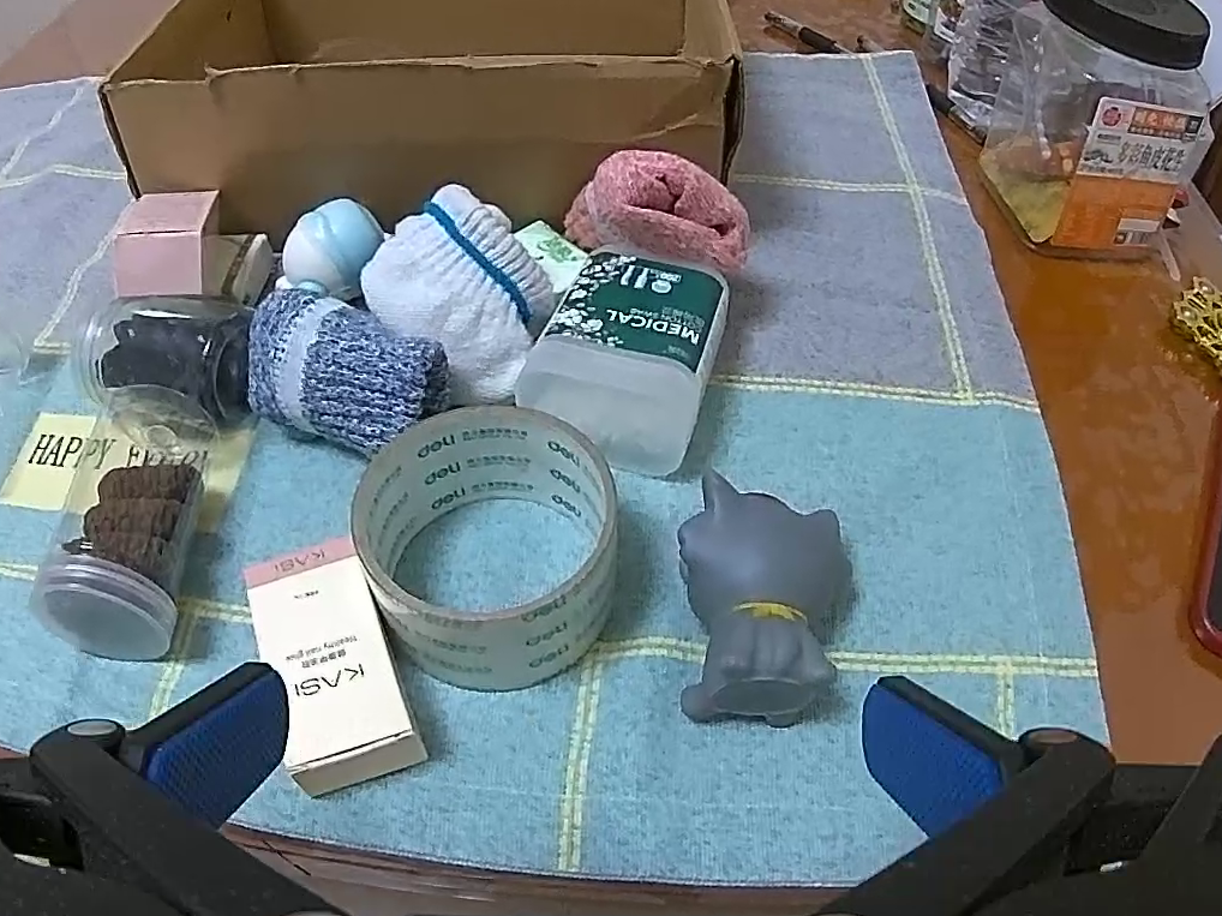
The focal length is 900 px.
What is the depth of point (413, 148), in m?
0.373
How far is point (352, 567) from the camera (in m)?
0.287
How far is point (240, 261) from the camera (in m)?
0.396
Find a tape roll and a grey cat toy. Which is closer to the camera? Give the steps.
Tape roll: pixel (478, 451), depth ~ 31.1 cm
Grey cat toy: pixel (765, 570), depth ~ 26.7 cm
Comparison: 26.7 < 31.1
Closer to the camera: grey cat toy
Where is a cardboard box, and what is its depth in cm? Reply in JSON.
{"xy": [525, 72], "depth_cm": 34.0}
